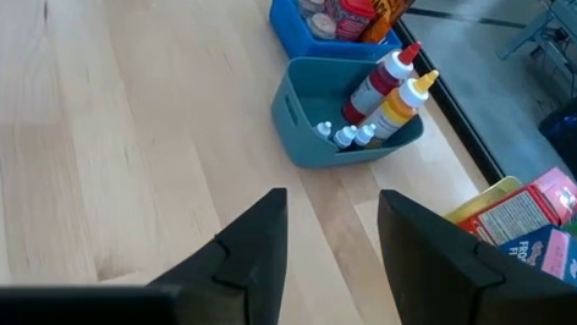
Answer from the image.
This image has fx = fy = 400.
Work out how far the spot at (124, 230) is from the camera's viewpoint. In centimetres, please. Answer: Around 29.4 centimetres
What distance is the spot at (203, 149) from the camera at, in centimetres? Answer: Around 35.9 centimetres
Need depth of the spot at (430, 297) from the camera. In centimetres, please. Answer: Around 7.5 centimetres
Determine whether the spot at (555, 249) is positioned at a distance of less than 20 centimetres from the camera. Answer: No
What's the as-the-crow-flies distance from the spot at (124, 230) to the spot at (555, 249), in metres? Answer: Around 0.324 metres
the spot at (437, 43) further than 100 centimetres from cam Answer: Yes
